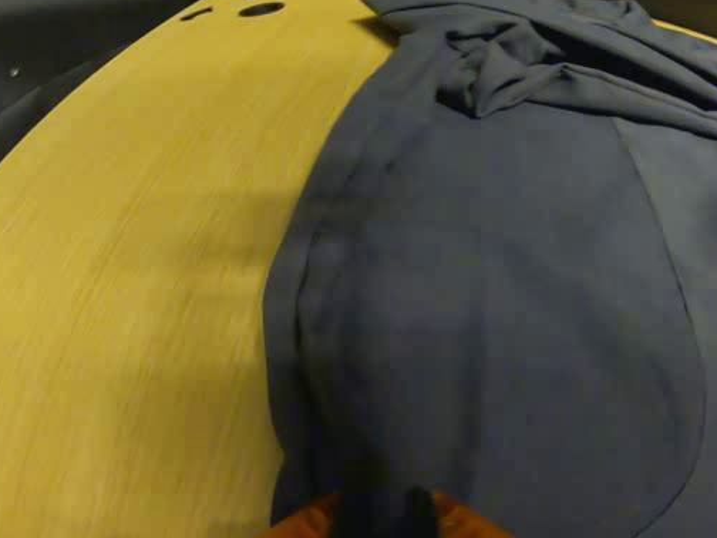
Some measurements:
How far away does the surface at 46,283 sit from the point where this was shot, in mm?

212 mm

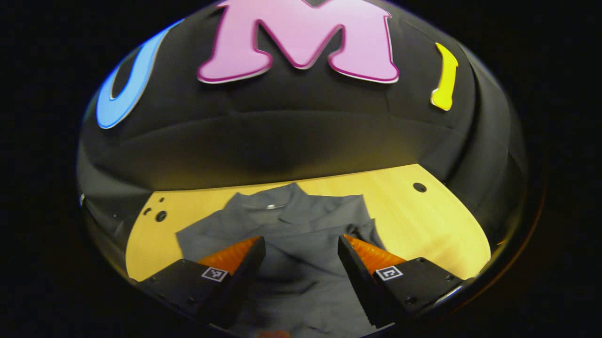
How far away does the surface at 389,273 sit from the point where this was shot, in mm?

58 mm

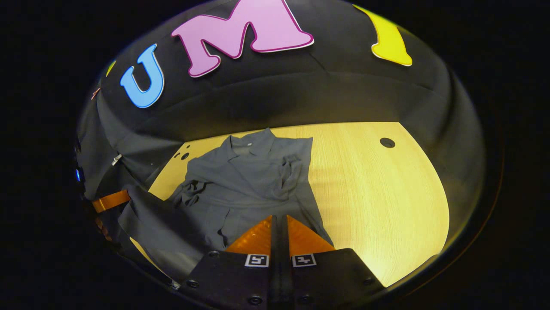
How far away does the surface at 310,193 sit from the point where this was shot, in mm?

285 mm

